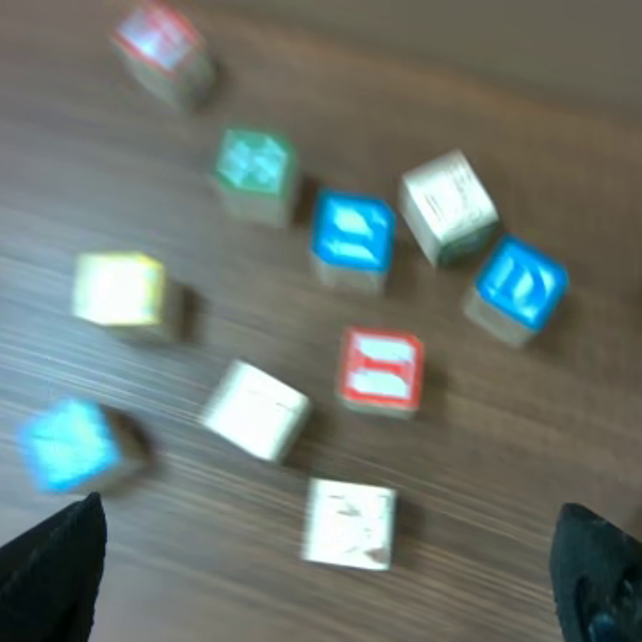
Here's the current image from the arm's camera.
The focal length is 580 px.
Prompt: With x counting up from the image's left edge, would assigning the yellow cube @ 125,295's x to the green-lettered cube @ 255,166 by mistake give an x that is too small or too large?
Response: Too small.

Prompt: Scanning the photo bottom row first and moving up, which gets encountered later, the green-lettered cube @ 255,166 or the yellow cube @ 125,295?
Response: The green-lettered cube.

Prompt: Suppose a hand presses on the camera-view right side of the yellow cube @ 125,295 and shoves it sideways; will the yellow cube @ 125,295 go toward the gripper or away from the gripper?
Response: Away from the gripper.

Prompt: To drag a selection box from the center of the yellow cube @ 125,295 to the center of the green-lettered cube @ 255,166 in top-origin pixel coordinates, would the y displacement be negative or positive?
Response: Negative.

